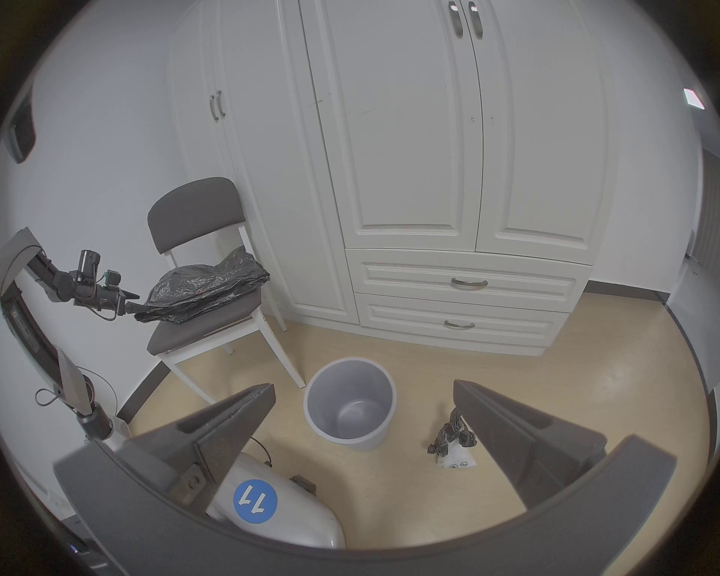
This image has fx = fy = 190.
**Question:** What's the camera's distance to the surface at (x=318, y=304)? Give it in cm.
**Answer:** Close to 86.1 centimeters.

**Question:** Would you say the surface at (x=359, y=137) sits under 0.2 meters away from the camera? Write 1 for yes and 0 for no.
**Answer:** 0

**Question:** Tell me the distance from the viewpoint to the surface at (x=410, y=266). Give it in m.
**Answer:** 0.590 meters, roughly.

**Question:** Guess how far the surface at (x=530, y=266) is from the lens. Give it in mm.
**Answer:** Somewhere near 439 millimeters.

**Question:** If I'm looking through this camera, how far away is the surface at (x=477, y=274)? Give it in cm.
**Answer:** About 52.1 centimeters from the camera.

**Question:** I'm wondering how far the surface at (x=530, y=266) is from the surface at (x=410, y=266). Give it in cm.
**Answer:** About 36.1 centimeters.

